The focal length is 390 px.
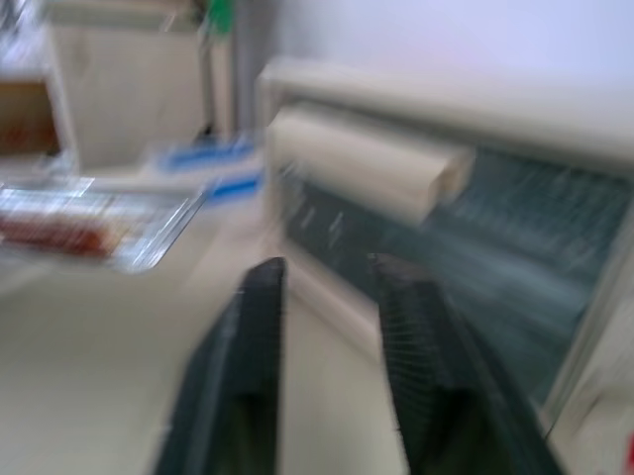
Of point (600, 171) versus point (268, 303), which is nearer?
point (268, 303)

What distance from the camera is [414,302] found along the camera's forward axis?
0.072 metres

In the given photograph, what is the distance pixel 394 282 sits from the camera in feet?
0.255

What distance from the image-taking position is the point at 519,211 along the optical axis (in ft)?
0.617

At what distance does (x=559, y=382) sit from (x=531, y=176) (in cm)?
10.4

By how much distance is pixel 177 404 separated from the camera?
6.5cm

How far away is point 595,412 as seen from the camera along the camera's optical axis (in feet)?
0.591

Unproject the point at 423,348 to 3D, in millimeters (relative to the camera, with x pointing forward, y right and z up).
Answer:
(63, 18, -18)

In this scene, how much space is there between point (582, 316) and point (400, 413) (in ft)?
0.496

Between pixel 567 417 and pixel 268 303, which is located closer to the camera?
pixel 268 303

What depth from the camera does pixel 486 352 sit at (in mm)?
64

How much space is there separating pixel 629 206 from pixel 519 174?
0.144 ft

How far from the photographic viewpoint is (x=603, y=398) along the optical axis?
0.176 metres

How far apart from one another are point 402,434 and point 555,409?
0.563 ft

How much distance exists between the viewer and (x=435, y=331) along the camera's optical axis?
65mm

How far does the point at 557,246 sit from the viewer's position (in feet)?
0.590

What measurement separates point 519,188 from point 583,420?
116 mm

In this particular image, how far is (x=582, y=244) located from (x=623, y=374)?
0.058 m

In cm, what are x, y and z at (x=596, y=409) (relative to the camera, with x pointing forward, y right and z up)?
(17.9, 13.2, -8.0)

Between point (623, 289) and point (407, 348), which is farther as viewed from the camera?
point (623, 289)

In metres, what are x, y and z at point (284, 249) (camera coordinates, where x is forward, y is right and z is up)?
(0.369, -0.026, -0.012)
